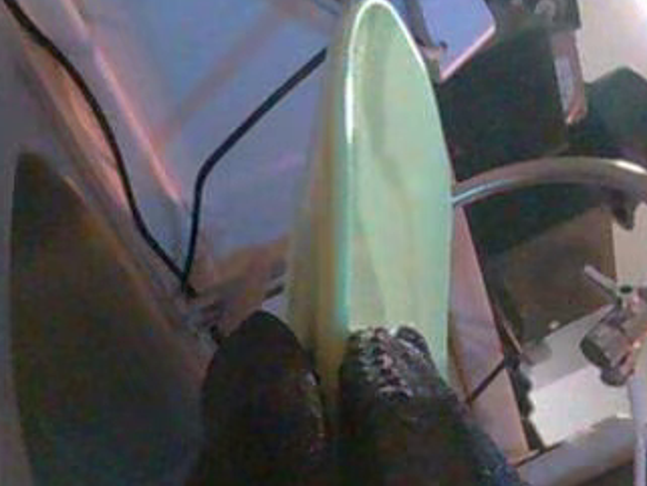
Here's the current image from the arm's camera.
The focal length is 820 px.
Need depth of the spot at pixel (321, 337) from the camera. The depth of the spot at pixel (321, 337) is 4 inches.
Distance of the spot at pixel (533, 57) from the lens? The distance from the camera to the spot at pixel (533, 57) comes out to 30 inches.
Distance from the spot at pixel (533, 57) to the spot at pixel (325, 432)? The estimated distance from the spot at pixel (533, 57) to the spot at pixel (325, 432) is 29 inches.
distance camera the spot at pixel (325, 432) The distance between the lens and the spot at pixel (325, 432) is 3 inches.
The spot at pixel (248, 226) — depth? The spot at pixel (248, 226) is at a depth of 25 inches.
please estimate depth for the spot at pixel (557, 442) The spot at pixel (557, 442) sits 31 inches from the camera.
How far from the camera would you say the spot at pixel (349, 295) is? The range from the camera to the spot at pixel (349, 295) is 4 inches.
